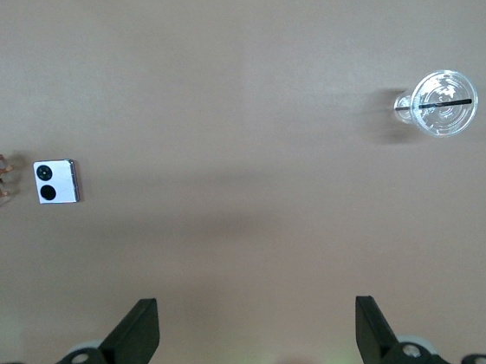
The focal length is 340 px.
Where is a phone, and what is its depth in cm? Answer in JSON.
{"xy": [55, 175], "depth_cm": 65.5}
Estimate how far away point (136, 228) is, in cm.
68.6
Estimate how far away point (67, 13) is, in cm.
61.4
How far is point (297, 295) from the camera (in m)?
0.699
